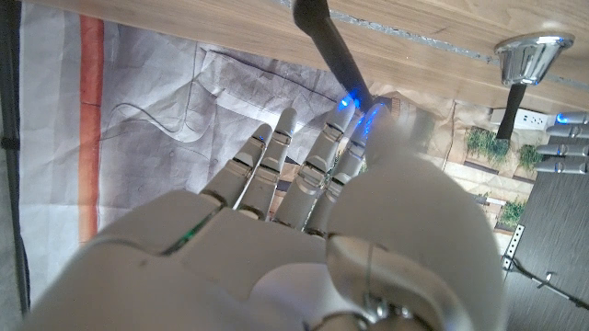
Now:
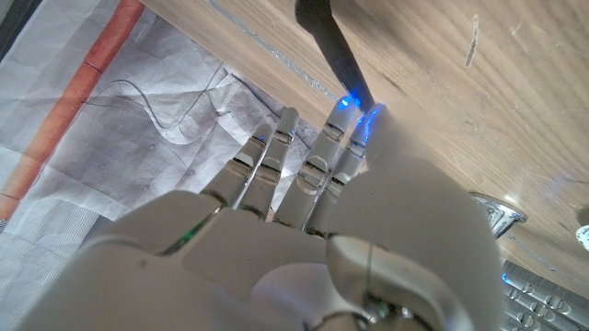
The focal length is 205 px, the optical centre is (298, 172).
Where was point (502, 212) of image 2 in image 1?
[543, 45]
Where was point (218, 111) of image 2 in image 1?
[214, 93]
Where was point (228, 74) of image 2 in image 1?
[207, 51]
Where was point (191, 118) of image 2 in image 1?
[193, 111]
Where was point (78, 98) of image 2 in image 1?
[93, 138]
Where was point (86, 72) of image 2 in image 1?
[87, 111]
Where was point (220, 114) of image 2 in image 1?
[216, 95]
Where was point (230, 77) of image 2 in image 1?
[210, 54]
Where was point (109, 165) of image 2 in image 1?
[146, 184]
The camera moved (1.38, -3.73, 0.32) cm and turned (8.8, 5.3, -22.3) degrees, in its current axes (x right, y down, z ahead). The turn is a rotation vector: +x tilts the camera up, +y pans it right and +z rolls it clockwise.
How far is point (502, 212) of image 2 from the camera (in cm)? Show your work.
Match in image 1: (543, 45)
Lens distortion: small, but non-square pixels can throw off triangulation
Depth by eye ≈ 30.4 cm
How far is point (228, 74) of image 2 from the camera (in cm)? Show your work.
Match in image 1: (207, 51)
Lens distortion: small, but non-square pixels can throw off triangulation
Depth by eye ≈ 51.2 cm
